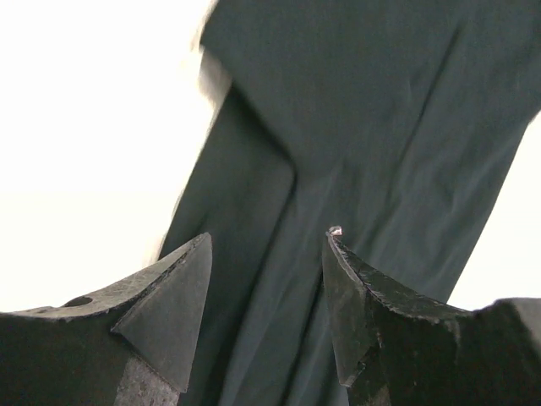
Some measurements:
1. what is distance between the spot at (46, 202) and the spot at (339, 174)
(a) 17.0 cm
(b) 10.1 cm
(a) 17.0 cm
2. what is distance between the spot at (316, 208) and the spot at (172, 41)
(a) 6.6 cm
(b) 12.8 cm
(b) 12.8 cm
3. what is distance between the spot at (20, 137) and the spot at (400, 290)
(a) 18.5 cm
(b) 4.3 cm
(c) 38.2 cm
(d) 8.9 cm
(a) 18.5 cm
4. What depth would a depth sensor at the camera report for the spot at (400, 290)?
(a) 8.6 cm
(b) 2.7 cm
(c) 4.8 cm
(a) 8.6 cm
